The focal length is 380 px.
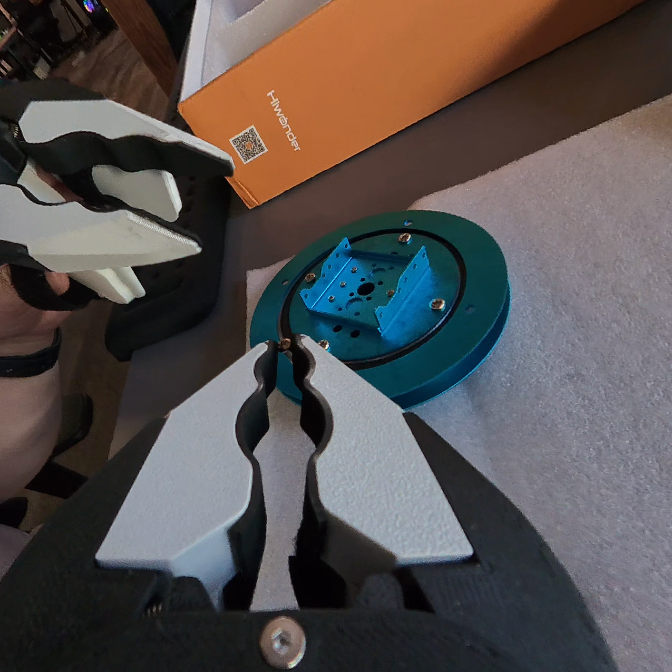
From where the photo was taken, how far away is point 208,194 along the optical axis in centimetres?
31.7

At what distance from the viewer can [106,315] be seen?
5.705 feet

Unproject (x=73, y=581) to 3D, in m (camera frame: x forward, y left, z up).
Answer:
(0.052, 0.042, -0.039)

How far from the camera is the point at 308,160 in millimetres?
290

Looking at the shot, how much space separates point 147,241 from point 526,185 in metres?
0.185

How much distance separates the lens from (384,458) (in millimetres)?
83

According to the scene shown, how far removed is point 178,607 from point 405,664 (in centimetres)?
3.2

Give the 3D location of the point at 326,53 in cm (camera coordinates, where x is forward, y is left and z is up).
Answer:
(24.2, 0.9, 16.1)

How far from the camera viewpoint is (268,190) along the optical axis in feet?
0.989

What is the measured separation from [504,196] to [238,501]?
0.678ft

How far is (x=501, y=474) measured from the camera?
143 millimetres

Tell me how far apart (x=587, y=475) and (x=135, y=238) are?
0.177m

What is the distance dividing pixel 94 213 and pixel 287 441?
12.5 centimetres

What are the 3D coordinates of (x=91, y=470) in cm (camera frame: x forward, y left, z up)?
(120.5, 86.8, -47.4)

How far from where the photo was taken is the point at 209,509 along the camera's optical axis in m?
0.066

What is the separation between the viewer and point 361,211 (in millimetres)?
260

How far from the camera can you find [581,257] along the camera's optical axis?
182 mm

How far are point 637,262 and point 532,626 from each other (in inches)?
6.36
